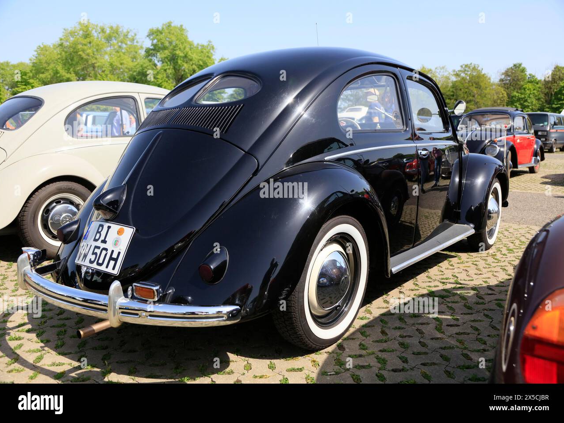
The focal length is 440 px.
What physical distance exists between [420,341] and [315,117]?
1693mm

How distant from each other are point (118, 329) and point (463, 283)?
3072mm

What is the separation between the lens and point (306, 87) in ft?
9.82

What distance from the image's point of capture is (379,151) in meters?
3.31

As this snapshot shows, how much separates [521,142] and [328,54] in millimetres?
10285

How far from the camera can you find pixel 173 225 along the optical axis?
8.16 ft

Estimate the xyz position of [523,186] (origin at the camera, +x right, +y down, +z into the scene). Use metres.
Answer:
(6.01, -0.62, 10.94)

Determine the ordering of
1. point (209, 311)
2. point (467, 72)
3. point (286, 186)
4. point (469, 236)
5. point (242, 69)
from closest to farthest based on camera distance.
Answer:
point (209, 311), point (286, 186), point (242, 69), point (469, 236), point (467, 72)

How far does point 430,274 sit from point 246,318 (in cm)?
272

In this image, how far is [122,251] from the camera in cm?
250

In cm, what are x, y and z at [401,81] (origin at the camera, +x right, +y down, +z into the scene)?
(104, -114, 384)

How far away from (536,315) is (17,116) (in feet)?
18.6

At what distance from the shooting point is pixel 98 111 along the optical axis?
18.2ft

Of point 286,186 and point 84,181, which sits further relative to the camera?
point 84,181

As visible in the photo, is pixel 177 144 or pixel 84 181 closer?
pixel 177 144

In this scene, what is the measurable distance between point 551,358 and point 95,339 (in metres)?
2.84

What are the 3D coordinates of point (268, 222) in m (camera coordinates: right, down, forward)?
(-0.07, 0.06, 2.47)

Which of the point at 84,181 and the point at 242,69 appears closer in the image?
the point at 242,69

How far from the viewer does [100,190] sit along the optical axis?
321 centimetres

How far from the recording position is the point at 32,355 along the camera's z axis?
2.90 metres

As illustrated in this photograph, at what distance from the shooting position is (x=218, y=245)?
2.39m

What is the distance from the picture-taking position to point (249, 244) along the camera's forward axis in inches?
94.1

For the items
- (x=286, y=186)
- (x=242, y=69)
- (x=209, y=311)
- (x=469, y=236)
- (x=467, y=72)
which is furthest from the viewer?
(x=467, y=72)
